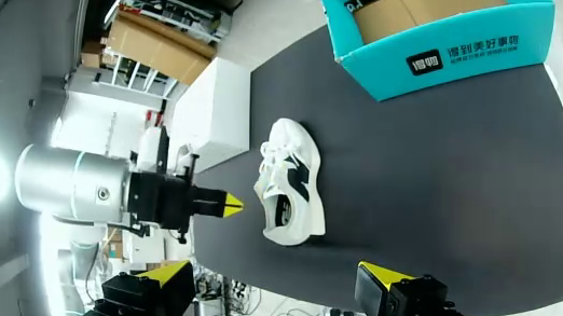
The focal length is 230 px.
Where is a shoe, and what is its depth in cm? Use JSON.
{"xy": [291, 183], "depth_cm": 44.1}
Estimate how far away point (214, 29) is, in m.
2.892
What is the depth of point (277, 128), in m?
0.516
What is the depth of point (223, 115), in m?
0.631
